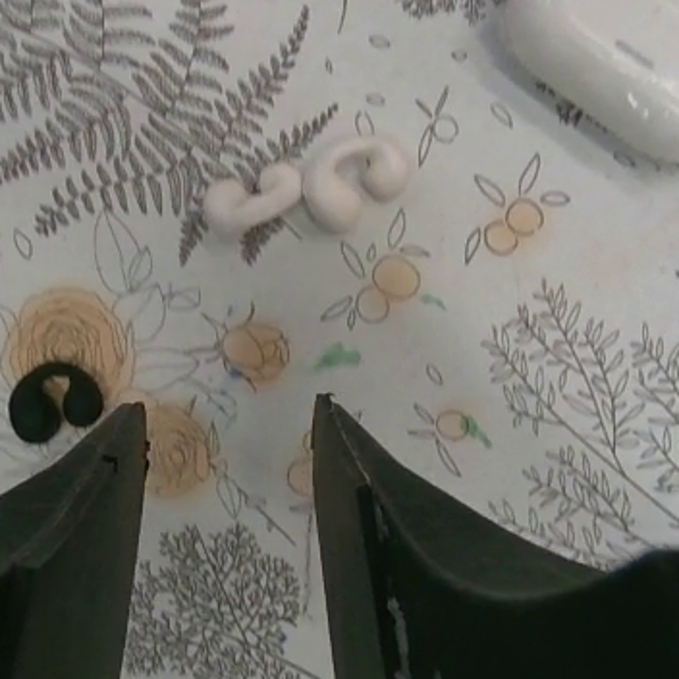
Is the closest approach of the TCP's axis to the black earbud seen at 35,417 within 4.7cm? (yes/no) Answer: No.
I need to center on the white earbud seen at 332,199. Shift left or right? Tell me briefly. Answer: Right!
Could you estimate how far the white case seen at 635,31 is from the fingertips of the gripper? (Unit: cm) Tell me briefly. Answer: I estimate 12.8cm.
